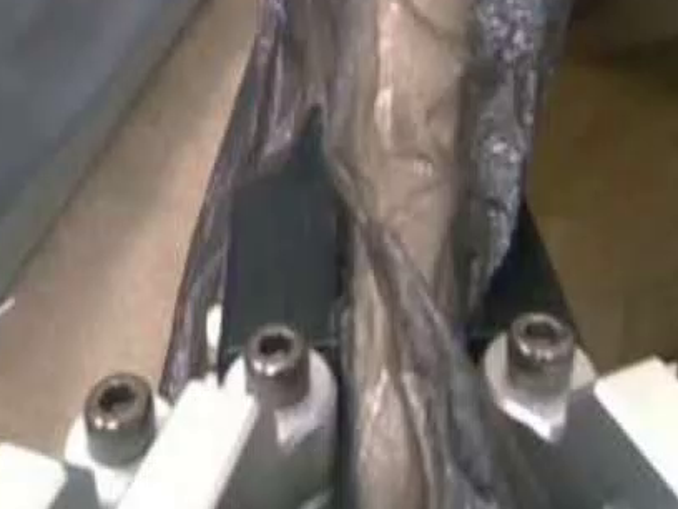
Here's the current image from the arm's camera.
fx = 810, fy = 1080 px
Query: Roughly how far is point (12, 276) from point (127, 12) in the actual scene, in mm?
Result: About 190 mm.
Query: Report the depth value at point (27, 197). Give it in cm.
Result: About 61.6 cm.
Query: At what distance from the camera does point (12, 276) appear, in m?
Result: About 0.658 m.
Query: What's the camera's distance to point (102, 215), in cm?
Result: About 70.8 cm.
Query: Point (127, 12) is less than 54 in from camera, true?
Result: Yes.
